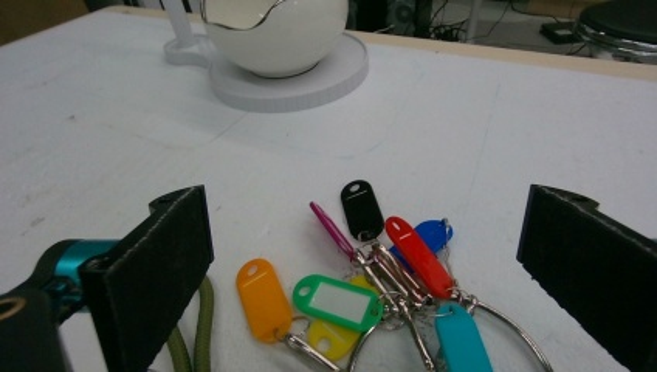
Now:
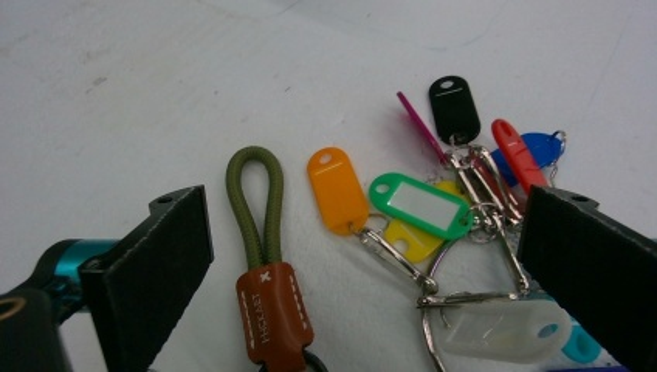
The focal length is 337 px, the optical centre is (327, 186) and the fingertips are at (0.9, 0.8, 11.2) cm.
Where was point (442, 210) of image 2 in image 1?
[356, 303]
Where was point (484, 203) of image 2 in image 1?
[390, 292]
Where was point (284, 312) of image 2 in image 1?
out of view
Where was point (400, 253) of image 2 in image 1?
[322, 353]
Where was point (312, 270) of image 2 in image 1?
out of view
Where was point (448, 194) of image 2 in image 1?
[360, 288]
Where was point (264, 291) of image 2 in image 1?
out of view
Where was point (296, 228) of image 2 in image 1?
[227, 342]
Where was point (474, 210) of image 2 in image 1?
[383, 299]
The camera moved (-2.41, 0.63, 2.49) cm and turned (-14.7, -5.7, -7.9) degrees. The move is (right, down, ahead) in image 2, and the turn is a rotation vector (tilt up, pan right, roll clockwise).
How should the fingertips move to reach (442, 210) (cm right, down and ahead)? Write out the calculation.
In image 1: (356, 303)
Lens distortion: small
With the camera's turn undone = (356, 303) rotated by (14.7, 5.7, 7.9) degrees = (378, 218)
Parallax in x = 378 − 442 = -64 px
Pixels from centre = 378 − 327 = 51 px
Depth = (focal length × move right − pixels from centre × move ahead) ÷ parallax = (337 × (-2.41) − 51 × 2.49) ÷ (-64) = (-812.17 − 126.99) ÷ (-64) = -939.16 ÷ (-64) = 14.7 cm
Right of the camera = (x − centre x) × depth ÷ focal length = (442 − 327) × 14.7 ÷ 337 = 5.0 cm
Down from the camera = (y − centre y) × depth ÷ focal length = (210 − 186) × 14.7 ÷ 337 = 1.0 cm
From the fingertips = (right, down, depth) − fingertips = (5.0, 1.0, 14.7) − (0.9, 0.8, 11.2) = (4.1, 0.2, 3.5) cm
Between the fingers? no
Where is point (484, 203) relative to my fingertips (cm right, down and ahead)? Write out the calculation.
In image 1: (390, 292)
Lens distortion: small
With the camera's turn undone = (390, 292) rotated by (14.7, 5.7, 7.9) degrees = (412, 213)
Parallax in x = 412 − 484 = -72 px
Pixels from centre = 412 − 327 = 85 px
Depth = (focal length × move right − pixels from centre × move ahead) ÷ parallax = (337 × (-2.41) − 85 × 2.49) ÷ (-72) = (-812.17 − 211.65) ÷ (-72) = -1023.82 ÷ (-72) = 14.2 cm
Right of the camera = (x − centre x) × depth ÷ focal length = (484 − 327) × 14.2 ÷ 337 = 6.6 cm
Down from the camera = (y − centre y) × depth ÷ focal length = (203 − 186) × 14.2 ÷ 337 = 0.7 cm
From the fingertips = (right, down, depth) − fingertips = (6.6, 0.7, 14.2) − (0.9, 0.8, 11.2) = (5.7, -0.1, 3.0) cm
Between the fingers? no
